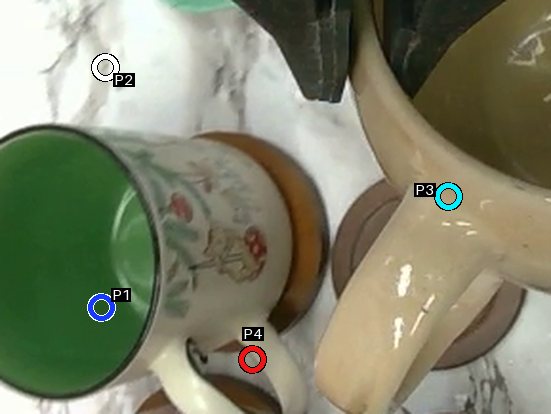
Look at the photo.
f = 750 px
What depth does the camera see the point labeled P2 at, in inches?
around 16.4 inches

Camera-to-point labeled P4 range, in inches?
around 15.0 inches

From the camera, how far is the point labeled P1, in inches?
around 14.0 inches

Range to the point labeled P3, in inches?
around 4.7 inches

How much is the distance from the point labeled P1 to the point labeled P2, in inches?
around 5.5 inches

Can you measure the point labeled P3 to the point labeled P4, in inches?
around 10.8 inches

